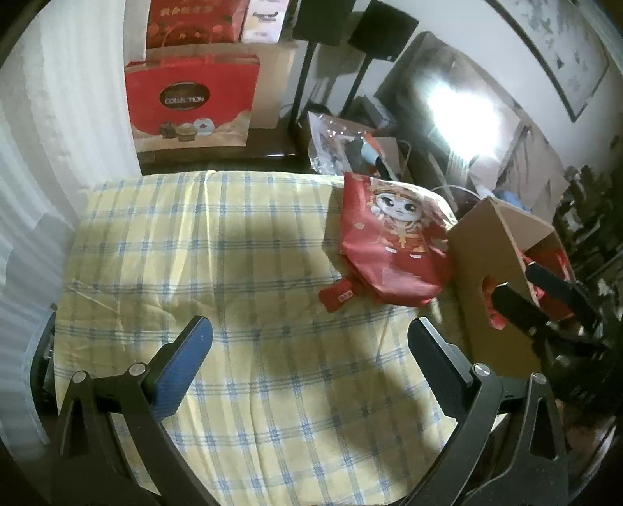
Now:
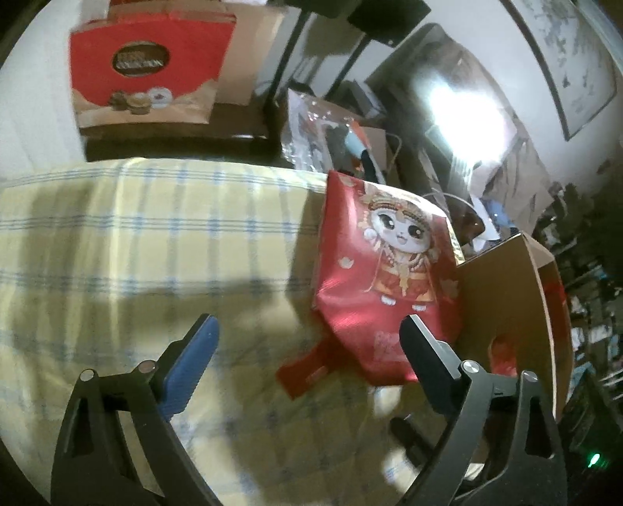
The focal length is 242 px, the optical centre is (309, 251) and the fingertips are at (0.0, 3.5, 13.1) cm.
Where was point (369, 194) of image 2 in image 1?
[373, 184]
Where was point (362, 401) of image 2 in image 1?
[380, 321]
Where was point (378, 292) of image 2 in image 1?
[383, 244]
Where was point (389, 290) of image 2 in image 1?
[391, 244]
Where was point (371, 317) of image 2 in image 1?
[380, 259]
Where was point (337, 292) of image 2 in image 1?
[355, 243]
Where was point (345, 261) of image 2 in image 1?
[359, 225]
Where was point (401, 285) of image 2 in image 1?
[400, 241]
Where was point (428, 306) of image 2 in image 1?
[422, 255]
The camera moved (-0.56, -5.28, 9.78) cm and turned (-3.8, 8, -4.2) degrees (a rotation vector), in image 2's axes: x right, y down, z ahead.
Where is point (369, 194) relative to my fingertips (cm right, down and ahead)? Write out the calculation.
Match in image 1: (373, 184)
Lens distortion: too large to triangulate
Depth ≈ 22.2 cm
Right of the camera ≈ 5.7 cm
Down from the camera ≈ -5.5 cm
From the fingertips = (right, down, depth) - fingertips = (5.7, -5.5, 22.2) - (0.0, 3.5, 13.1) = (5.7, -9.0, 9.1) cm
If I closed now, would that point be between the fingertips? no
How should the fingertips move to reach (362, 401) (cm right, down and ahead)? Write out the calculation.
Match in image 1: (380, 321)
Lens distortion: too large to triangulate
Depth ≈ 15.9 cm
Right of the camera ≈ 4.2 cm
Down from the camera ≈ 11.7 cm
From the fingertips = (right, down, depth) - fingertips = (4.2, 11.7, 15.9) - (0.0, 3.5, 13.1) = (4.2, 8.2, 2.8) cm
If I closed now, would that point be between the fingertips? no
